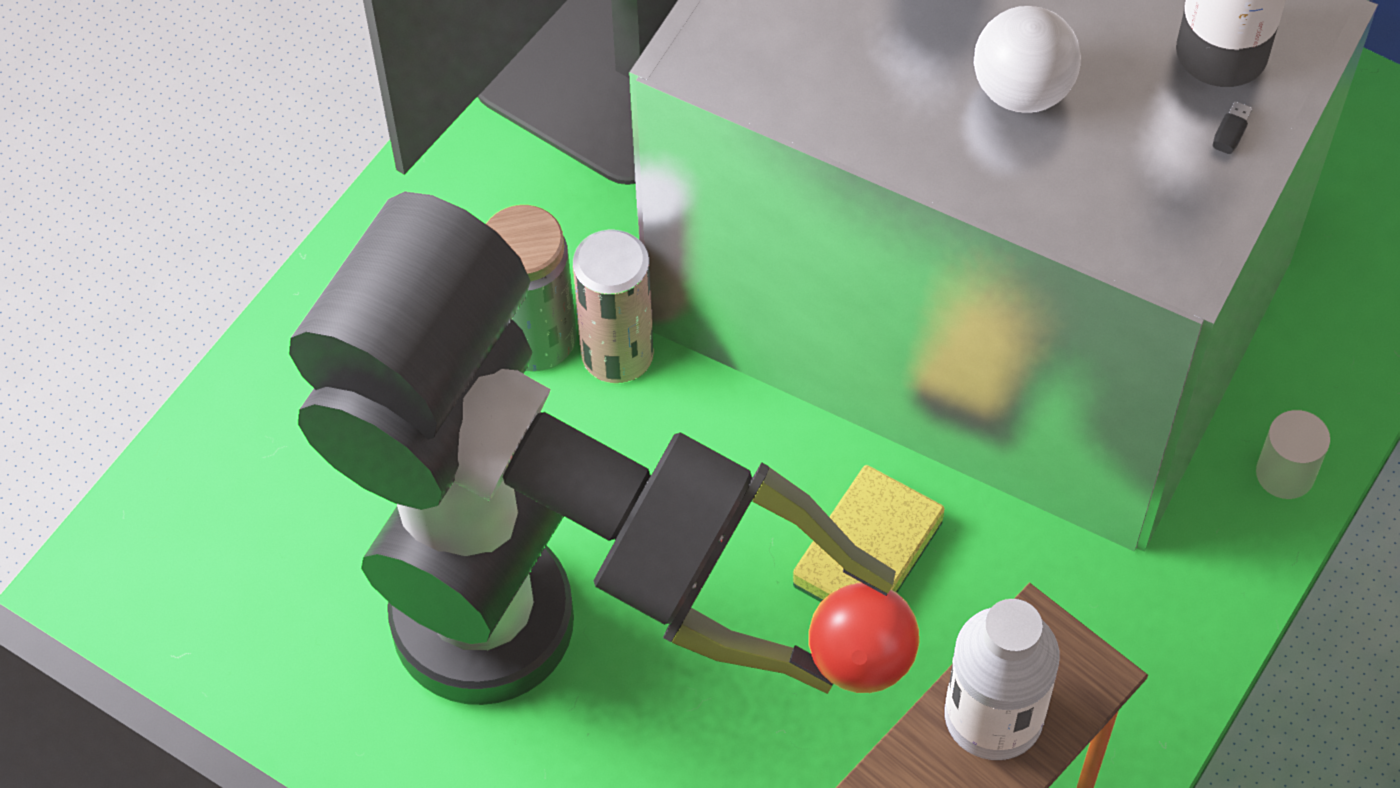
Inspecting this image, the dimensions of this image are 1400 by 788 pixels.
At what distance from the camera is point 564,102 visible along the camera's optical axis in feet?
6.800

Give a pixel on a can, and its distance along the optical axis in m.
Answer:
(614, 306), 1.858 m

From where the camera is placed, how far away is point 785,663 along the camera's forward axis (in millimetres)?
1560

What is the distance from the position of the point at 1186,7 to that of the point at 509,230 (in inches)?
19.49

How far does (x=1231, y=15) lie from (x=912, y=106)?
0.680 feet

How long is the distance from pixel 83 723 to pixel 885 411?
62.5cm

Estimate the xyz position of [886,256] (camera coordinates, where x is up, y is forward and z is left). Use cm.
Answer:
(9.0, 173.1, -12.2)

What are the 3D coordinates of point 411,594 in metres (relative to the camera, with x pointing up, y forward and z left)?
(-0.131, 1.726, 0.188)

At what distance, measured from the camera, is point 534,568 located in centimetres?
184.4

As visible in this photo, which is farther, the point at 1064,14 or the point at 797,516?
the point at 1064,14

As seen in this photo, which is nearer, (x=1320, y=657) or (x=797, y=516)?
(x=797, y=516)

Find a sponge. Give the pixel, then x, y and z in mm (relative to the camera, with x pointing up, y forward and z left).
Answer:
(876, 529), at (-95, 1868, -124)

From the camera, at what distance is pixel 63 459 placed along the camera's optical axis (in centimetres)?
265.3

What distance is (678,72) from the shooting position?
171.2 cm

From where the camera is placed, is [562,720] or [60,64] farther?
[60,64]

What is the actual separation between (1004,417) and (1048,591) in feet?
0.449

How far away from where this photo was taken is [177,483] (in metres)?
1.920

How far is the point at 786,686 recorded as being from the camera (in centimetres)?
183.6

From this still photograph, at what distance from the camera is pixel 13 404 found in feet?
8.808
